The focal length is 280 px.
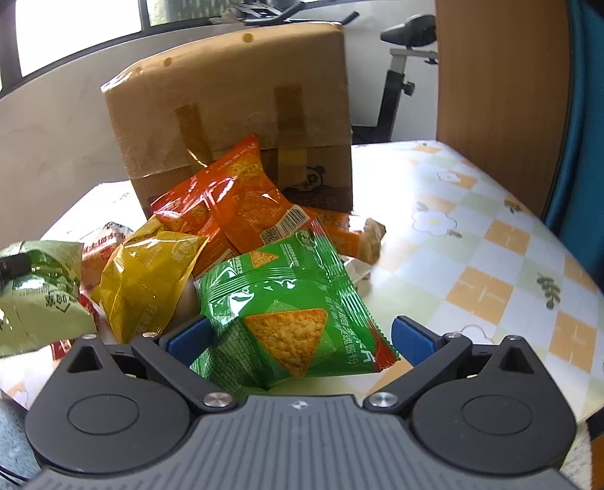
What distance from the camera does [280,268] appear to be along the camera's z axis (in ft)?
0.491

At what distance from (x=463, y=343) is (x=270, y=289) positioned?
9.2 centimetres

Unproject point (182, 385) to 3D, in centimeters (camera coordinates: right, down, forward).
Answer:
(-2.9, 3.4, 6.1)

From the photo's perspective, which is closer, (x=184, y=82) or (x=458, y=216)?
(x=184, y=82)

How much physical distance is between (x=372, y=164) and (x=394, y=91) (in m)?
0.593

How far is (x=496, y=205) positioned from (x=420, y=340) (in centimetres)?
34.8

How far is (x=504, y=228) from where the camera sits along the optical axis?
0.292 metres

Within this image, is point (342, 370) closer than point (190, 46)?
Yes

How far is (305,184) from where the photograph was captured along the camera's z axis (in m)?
0.321

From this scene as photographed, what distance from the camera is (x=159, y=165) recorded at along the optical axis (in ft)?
1.056

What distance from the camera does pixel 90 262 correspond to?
0.277 metres

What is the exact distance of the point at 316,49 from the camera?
22.2 centimetres

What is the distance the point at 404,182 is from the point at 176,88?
34.0 cm

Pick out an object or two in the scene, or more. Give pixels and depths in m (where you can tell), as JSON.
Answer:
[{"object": "cardboard box", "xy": [234, 109], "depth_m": 0.269}, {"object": "orange bag", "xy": [234, 199]}, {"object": "exercise bike", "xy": [399, 68], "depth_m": 0.778}, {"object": "green chip bag", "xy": [279, 297]}, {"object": "yellow bag", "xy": [143, 279]}]

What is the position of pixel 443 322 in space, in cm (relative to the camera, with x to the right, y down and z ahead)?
(12.0, 6.0, 20.7)

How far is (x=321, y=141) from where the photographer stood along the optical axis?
289 mm

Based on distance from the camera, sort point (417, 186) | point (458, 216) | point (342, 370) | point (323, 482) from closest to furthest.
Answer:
1. point (323, 482)
2. point (342, 370)
3. point (458, 216)
4. point (417, 186)

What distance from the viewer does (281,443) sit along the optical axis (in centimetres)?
4.4
